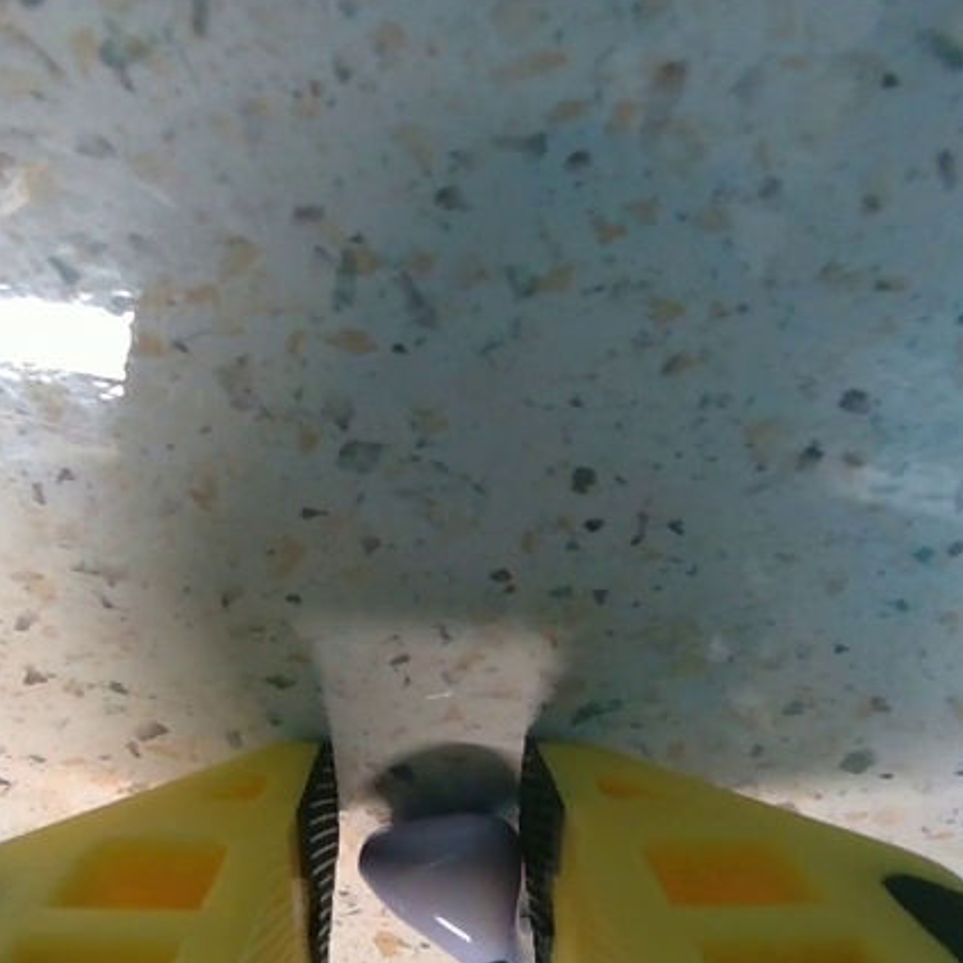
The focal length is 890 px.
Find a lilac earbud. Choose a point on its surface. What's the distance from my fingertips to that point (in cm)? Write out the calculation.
Where the fingertips would meet: pixel (428, 784), depth ≈ 9.3 cm
Lilac earbud: pixel (445, 875), depth ≈ 8.6 cm
Forward = object depth − fingertip depth = 8.6 − 9.3 = -0.7 cm
Right of the fingertips ≈ 0.1 cm
Down from the fingertips ≈ 0.6 cm
Total distance = √(forward² + right² + down²) = √((-0.7)² + 0.1² + 0.6²) = 0.9 cm
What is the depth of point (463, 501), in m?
0.073
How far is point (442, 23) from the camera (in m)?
0.053
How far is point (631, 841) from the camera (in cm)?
6.7
